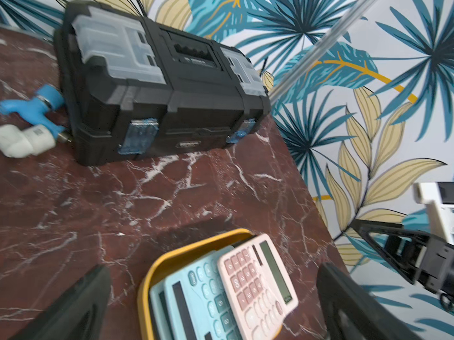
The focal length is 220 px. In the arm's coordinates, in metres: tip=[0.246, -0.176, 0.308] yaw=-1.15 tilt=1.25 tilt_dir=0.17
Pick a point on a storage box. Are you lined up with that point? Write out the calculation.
Storage box: at (144, 295)
Going straight down, the gripper lands at: (75, 319)
Error right in the picture ≈ 0.061 m
Error up in the picture ≈ 0.021 m
Picture right, in the arm's axes = (cos(yaw), sin(yaw)) = (cos(-1.15), sin(-1.15)) = (0.408, -0.913)
Picture up, in the arm's axes = (-sin(yaw), cos(yaw)) = (0.913, 0.408)
Move = error right · picture right + error up · picture up = 0.061 · (0.408, -0.913) + 0.021 · (0.913, 0.408) = (0.044, -0.047) m
Target = tip + move = (0.246, -0.176) + (0.044, -0.047) = (0.290, -0.223) m
Length of the move = √(0.044² + (-0.047)²) = 0.064 m
Lined up (within 0.02 m)? 0.064 ≥ 0.02, so no
